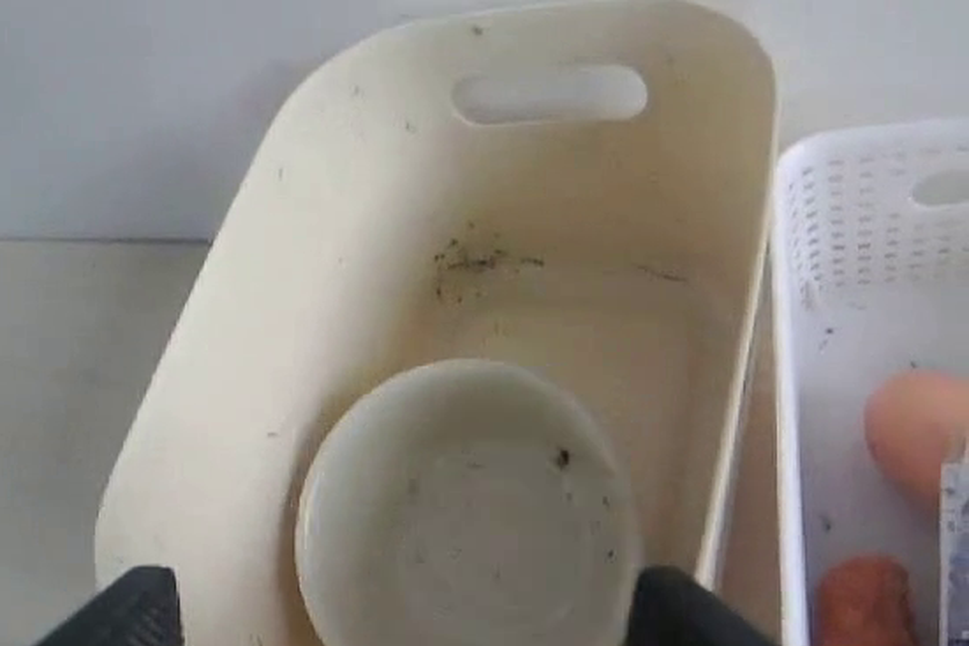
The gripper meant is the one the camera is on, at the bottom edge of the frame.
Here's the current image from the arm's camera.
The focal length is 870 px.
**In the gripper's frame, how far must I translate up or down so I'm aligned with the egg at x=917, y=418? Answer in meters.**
Down by 0.039 m.

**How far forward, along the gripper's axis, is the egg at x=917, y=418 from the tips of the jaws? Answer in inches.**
6.7 in.

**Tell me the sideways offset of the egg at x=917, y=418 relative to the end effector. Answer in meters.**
Right by 0.174 m.

